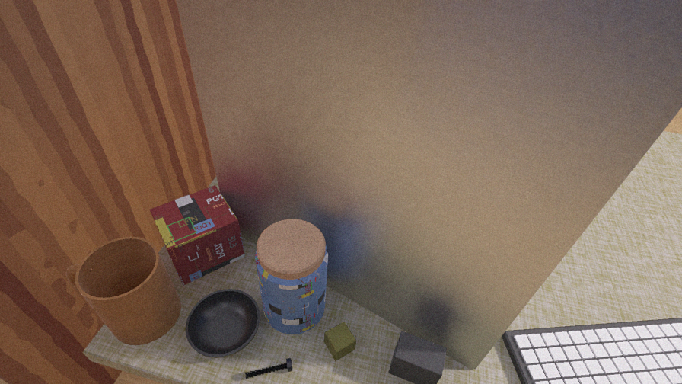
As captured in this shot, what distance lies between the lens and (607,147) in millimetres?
239

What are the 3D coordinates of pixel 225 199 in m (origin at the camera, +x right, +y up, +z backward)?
(-0.170, -0.011, -0.554)

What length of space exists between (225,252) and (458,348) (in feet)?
1.102

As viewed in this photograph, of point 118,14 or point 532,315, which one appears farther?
point 118,14

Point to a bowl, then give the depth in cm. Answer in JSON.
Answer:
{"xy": [222, 323], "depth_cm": 48.9}

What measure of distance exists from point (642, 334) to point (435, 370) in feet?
1.009

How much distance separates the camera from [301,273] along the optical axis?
39.6 cm

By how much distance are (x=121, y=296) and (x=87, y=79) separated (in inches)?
20.38

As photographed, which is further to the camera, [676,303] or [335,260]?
[676,303]

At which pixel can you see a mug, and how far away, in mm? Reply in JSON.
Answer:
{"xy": [122, 275], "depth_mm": 484}

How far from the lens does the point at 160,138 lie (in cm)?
96.3

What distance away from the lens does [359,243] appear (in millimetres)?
440

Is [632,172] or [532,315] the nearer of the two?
[532,315]

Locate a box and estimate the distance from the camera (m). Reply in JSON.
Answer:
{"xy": [199, 233], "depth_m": 0.492}

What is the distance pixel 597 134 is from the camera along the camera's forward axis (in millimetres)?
237

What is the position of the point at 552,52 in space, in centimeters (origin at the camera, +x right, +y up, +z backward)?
(12.7, 8.4, -22.4)

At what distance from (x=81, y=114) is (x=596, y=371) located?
3.038ft

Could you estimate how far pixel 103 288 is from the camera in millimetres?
462

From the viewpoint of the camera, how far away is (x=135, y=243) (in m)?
0.456

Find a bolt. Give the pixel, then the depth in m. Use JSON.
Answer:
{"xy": [271, 369], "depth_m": 0.445}

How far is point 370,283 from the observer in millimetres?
477
